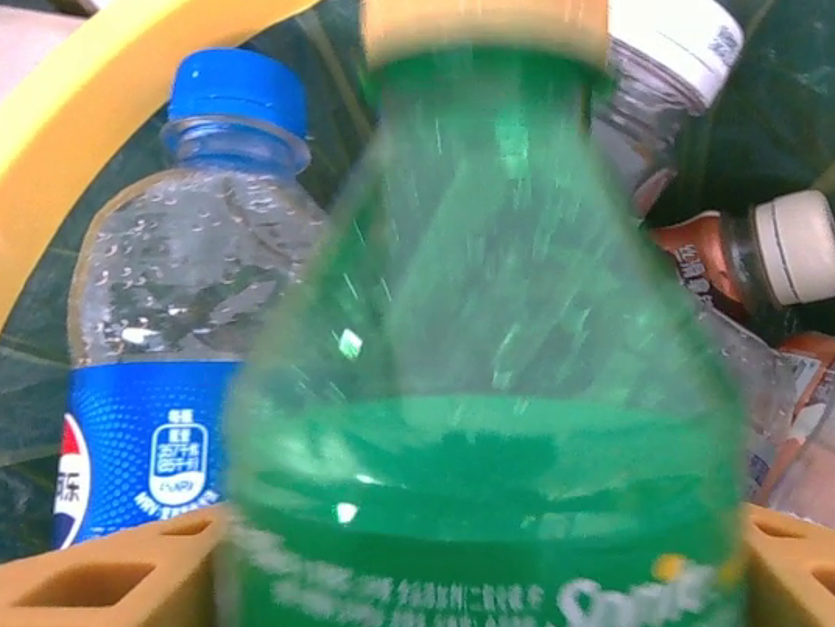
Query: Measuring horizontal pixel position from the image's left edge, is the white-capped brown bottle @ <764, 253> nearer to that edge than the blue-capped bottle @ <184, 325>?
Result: no
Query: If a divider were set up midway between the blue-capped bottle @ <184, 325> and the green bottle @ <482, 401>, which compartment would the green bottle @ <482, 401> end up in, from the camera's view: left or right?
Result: right
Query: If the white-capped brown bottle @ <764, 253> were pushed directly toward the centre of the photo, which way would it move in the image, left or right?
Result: left
